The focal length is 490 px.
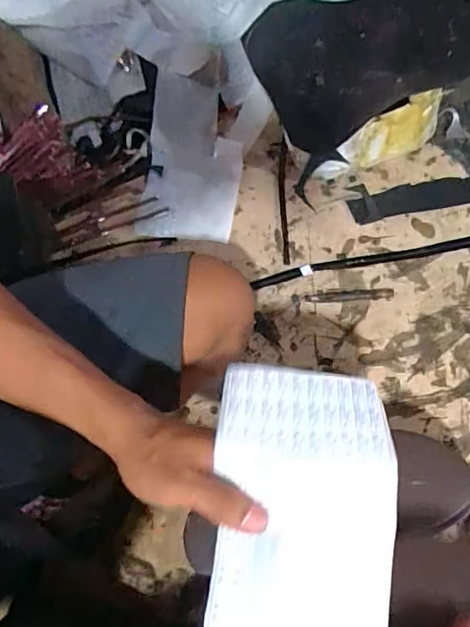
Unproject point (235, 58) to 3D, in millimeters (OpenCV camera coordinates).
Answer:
(11, -334, 677)

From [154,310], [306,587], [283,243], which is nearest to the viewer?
[306,587]

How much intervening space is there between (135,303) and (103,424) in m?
0.143

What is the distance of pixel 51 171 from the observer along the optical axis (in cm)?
67.4

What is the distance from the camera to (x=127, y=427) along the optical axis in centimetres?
34.5

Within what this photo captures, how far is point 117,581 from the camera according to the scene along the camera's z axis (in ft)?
1.695

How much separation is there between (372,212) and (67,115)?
0.450 meters

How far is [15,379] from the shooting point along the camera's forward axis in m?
0.363

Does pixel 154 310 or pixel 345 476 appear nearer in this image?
pixel 345 476

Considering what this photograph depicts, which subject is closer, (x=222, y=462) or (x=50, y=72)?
(x=222, y=462)

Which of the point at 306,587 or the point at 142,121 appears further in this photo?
the point at 142,121

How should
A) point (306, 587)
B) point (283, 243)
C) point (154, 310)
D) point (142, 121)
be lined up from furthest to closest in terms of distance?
point (142, 121)
point (283, 243)
point (154, 310)
point (306, 587)

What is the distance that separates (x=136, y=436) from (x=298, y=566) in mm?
140

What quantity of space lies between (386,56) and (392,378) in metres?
0.353

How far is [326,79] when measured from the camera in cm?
53.4

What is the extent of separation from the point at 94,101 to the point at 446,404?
62.4cm

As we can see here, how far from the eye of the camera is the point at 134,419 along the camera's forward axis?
1.145ft

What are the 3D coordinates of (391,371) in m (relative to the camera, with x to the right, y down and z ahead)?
(0.181, 0.068, 0.525)

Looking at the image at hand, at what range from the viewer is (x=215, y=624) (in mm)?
324

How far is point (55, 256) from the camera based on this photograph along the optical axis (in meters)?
0.651

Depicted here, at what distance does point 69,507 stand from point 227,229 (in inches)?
14.20

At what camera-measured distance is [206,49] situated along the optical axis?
27.64 inches

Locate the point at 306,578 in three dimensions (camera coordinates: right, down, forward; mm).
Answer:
(50, 180, 317)
